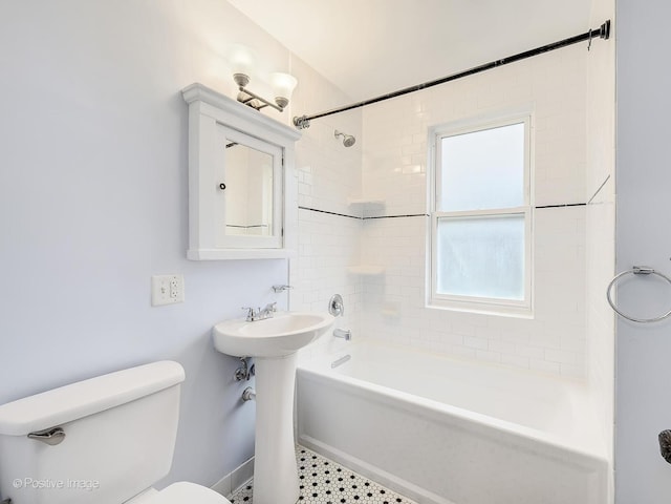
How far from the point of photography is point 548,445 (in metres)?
1.25

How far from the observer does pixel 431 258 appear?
2.50m

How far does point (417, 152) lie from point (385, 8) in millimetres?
1061

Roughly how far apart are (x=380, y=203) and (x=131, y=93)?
1850mm

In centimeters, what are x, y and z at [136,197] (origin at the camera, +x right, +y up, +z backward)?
(-81, 22, -125)

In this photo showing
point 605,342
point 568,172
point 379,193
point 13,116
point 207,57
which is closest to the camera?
point 13,116

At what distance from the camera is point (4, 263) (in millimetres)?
938

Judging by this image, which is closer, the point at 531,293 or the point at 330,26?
the point at 330,26

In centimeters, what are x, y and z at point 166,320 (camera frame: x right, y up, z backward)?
(-75, -30, -135)

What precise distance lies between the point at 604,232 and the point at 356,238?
5.71 ft

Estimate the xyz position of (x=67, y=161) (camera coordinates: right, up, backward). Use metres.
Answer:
(-0.93, 0.32, -1.06)

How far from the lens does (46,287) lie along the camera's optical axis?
1023 millimetres

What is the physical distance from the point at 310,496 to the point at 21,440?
1.30 metres

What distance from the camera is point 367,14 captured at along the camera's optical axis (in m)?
1.68

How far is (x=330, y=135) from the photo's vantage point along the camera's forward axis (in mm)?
2391

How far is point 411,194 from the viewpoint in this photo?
2.52 m

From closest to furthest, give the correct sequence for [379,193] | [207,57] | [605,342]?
[605,342] → [207,57] → [379,193]

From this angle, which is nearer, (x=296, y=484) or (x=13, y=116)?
(x=13, y=116)

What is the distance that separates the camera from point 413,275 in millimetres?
2510

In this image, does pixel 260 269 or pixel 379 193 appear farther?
pixel 379 193

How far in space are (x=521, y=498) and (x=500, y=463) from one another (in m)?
0.15

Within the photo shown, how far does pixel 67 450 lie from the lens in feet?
2.93

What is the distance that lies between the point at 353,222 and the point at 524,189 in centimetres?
130
